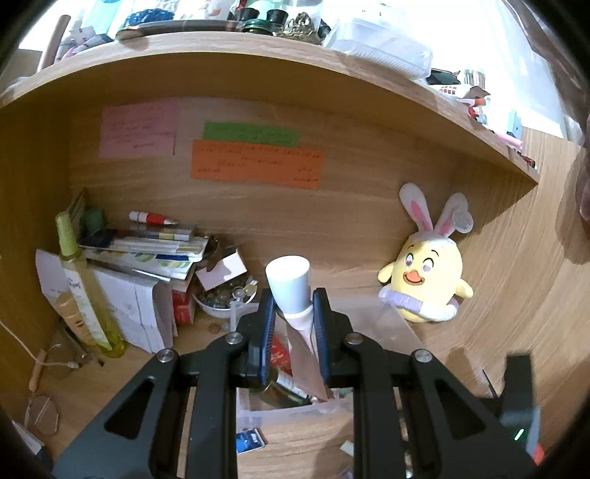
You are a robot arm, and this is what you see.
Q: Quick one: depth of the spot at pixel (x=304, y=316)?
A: 11.2 cm.
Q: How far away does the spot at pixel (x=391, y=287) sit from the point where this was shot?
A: 44.0 cm.
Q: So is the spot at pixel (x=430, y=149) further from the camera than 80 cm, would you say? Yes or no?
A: No.
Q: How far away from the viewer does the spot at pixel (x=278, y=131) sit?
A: 31.8 cm.
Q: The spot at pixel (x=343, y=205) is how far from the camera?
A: 40.0 cm.
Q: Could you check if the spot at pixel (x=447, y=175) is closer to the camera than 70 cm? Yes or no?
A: Yes.
